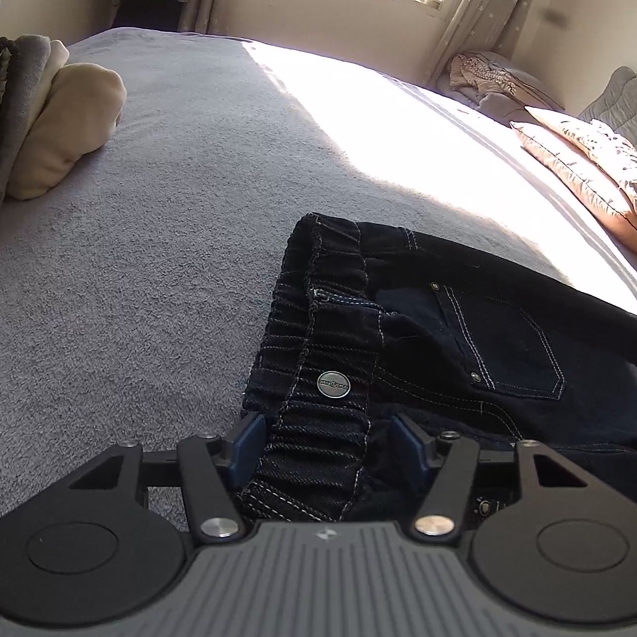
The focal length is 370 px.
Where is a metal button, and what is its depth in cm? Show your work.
Location: (333, 383)
Edges: (317, 385), (350, 385)
Size in the image = 350 − 317 = 33 px
Physical size ≈ 1.6 cm
Depth = focal length × physical size / size in the image = 370 × 1.6 / 33 = 17.9 cm
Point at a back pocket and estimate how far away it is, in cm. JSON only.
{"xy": [503, 343], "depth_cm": 25.6}
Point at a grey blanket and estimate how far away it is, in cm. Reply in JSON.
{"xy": [136, 275], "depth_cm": 20.7}
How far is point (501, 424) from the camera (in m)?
0.202
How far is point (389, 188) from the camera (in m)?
0.387
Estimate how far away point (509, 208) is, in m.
0.493
